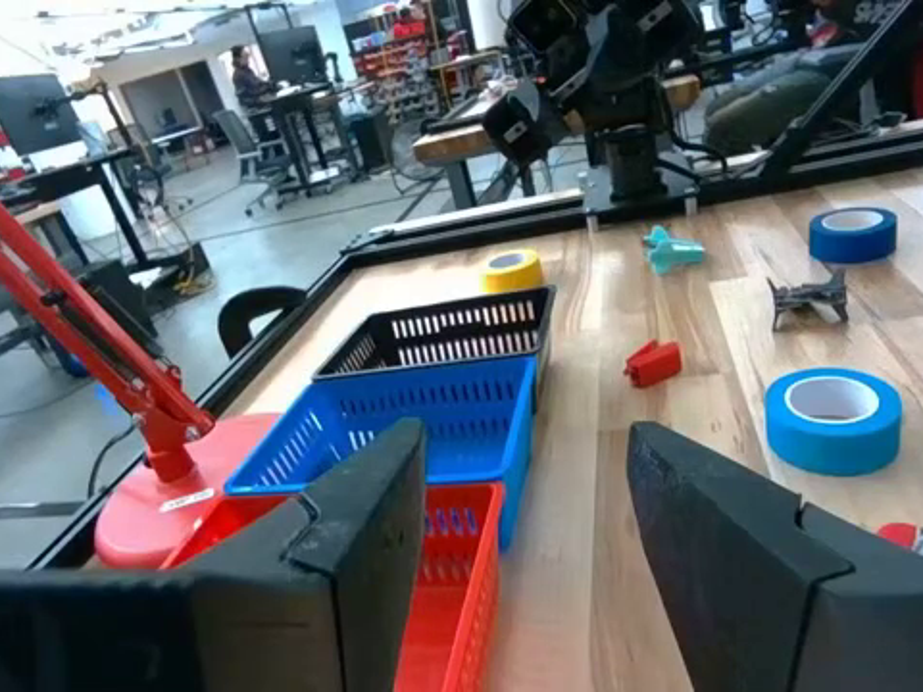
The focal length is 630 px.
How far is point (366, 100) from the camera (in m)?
5.052
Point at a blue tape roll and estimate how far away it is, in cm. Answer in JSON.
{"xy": [831, 406], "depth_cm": 32.9}
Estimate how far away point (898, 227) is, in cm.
53.7
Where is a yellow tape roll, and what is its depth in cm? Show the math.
Position in the image: (512, 271)
Edges: (481, 274), (540, 266)
Size in pixels = √((540 − 481)² + (274 − 266)²) = 60 px
Real size ≈ 5.9 cm
Distance = focal length × real size / size in pixels = 630 × 5.9 / 60 = 62.0 cm
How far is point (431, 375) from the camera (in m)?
0.390
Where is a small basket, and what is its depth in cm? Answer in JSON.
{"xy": [460, 666], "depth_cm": 20.6}
